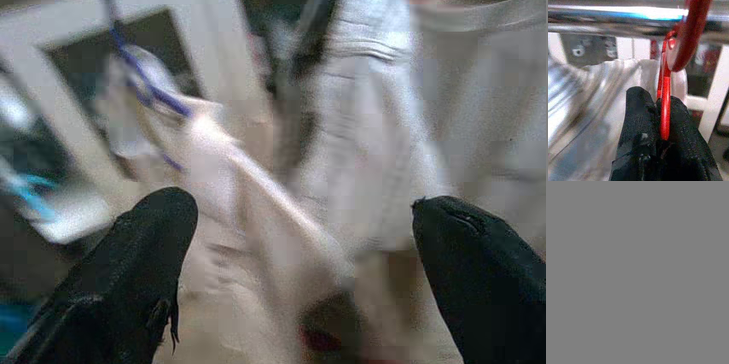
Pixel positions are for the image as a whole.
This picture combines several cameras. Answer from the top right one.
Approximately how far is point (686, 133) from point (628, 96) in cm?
3.6

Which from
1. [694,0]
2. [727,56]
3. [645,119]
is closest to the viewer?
[694,0]

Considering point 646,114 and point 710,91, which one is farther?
point 710,91

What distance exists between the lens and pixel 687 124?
0.066m

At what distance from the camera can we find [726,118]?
2.423ft

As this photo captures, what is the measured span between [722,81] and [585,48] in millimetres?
611

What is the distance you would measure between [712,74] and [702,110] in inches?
6.97

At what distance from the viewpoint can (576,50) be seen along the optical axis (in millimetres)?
791

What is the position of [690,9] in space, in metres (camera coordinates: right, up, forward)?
(0.014, 0.022, 0.045)

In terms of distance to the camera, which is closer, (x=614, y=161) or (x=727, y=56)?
(x=614, y=161)

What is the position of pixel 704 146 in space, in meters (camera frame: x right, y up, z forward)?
(0.024, -0.020, 0.061)

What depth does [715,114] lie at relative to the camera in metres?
0.730

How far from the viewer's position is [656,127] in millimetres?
65

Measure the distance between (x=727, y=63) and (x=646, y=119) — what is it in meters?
0.600

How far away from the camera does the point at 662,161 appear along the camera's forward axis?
5.8 centimetres

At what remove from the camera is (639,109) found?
0.234ft

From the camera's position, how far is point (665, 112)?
0.216 ft
